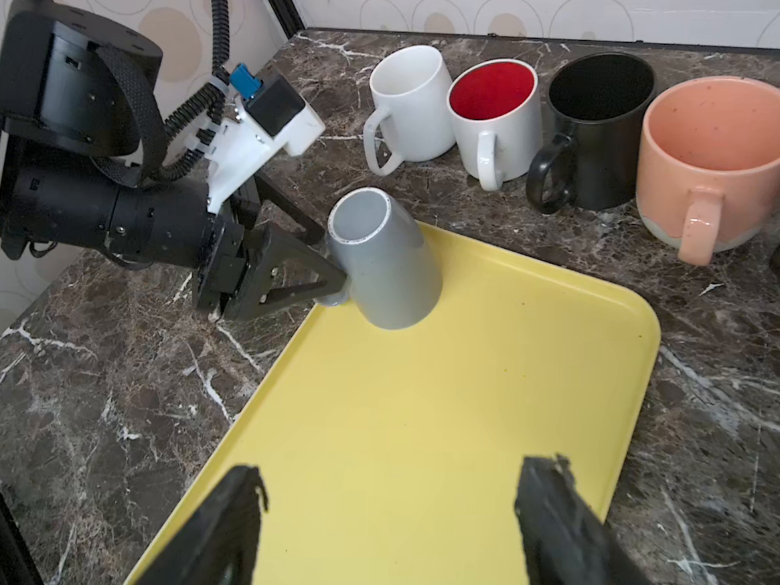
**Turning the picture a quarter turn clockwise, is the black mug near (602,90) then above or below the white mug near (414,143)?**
Below

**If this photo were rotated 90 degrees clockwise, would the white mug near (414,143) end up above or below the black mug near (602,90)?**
Above

